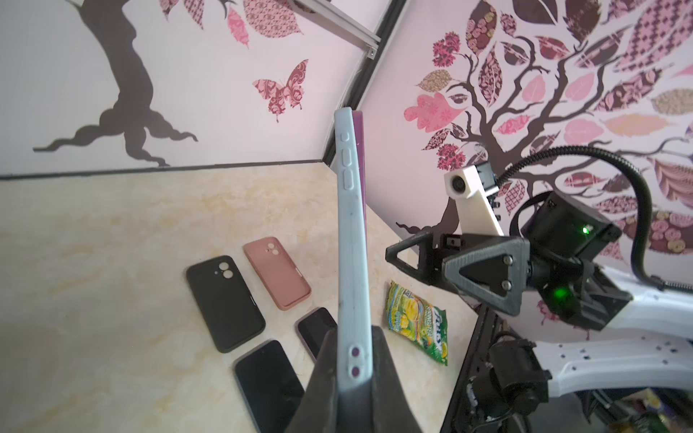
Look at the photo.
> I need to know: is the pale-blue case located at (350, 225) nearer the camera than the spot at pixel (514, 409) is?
yes
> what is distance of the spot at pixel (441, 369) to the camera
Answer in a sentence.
The spot at pixel (441, 369) sits about 496 millimetres away.
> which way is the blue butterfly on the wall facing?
The butterfly is pink, not blue
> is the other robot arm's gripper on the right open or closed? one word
open
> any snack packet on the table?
yes, a green and yellow one
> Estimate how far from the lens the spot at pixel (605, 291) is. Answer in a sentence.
The depth is 290 millimetres.
